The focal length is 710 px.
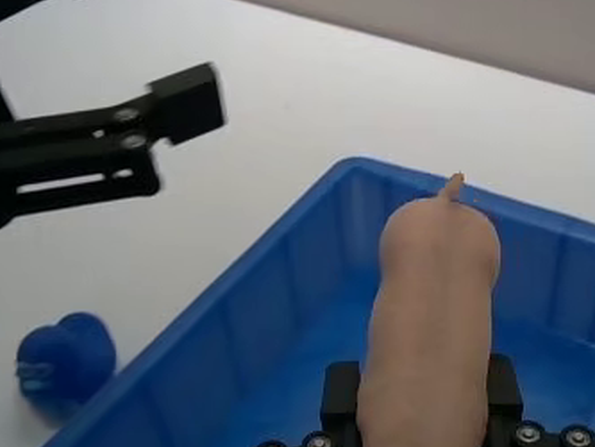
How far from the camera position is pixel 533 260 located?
337 mm

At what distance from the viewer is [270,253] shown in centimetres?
33.4

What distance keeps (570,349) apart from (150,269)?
247mm

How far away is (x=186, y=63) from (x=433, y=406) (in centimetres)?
54.4

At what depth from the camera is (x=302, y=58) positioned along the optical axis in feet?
2.069

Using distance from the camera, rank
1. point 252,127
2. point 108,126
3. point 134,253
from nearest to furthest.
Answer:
point 108,126
point 134,253
point 252,127

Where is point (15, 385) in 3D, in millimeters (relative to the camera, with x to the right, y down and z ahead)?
(-143, 83, 386)

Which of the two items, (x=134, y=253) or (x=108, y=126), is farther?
(x=134, y=253)

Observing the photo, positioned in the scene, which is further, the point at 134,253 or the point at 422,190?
the point at 134,253

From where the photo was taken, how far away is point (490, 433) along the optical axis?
0.148m

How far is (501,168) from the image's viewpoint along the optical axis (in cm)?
47.8

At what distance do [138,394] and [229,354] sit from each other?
2.12 inches

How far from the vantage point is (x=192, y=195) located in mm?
492

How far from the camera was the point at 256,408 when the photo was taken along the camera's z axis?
0.347 metres

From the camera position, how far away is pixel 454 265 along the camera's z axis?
162 millimetres

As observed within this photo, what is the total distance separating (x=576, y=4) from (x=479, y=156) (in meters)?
0.153

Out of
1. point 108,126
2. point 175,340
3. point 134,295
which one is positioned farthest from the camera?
point 134,295

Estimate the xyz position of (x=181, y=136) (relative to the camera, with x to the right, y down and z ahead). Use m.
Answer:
(-0.031, -0.024, 0.199)

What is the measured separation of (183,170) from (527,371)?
0.933 feet

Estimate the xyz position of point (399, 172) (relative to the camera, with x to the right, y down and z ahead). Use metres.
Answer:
(0.054, -0.027, 0.366)

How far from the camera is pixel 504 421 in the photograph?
0.150 m

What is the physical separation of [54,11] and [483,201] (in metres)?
0.577
